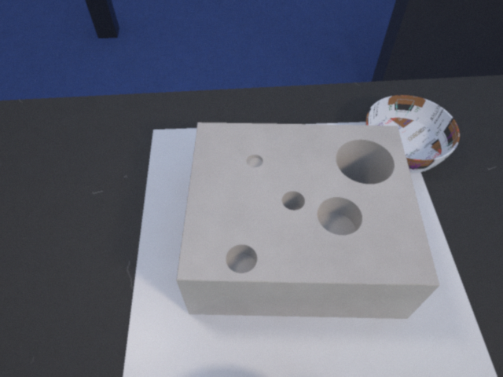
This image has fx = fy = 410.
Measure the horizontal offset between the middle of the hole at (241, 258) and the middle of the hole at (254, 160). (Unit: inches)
3.3 inches
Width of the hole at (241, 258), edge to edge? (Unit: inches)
0.8 inches
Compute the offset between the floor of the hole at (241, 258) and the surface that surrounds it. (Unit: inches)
0.6 inches
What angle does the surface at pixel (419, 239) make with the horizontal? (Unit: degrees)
0°
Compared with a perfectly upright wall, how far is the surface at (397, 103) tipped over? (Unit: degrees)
12°
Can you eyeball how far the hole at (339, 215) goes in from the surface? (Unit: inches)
0.8 inches
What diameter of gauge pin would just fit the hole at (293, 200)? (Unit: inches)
0.7 inches
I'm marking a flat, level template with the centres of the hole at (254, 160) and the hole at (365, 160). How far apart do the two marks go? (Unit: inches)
3.4 inches
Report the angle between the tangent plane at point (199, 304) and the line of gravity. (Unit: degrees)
0°
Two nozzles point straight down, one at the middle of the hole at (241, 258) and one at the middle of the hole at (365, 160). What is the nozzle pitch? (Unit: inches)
5.0 inches
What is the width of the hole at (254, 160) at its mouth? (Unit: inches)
0.5 inches
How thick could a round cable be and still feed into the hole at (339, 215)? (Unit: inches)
1.2 inches
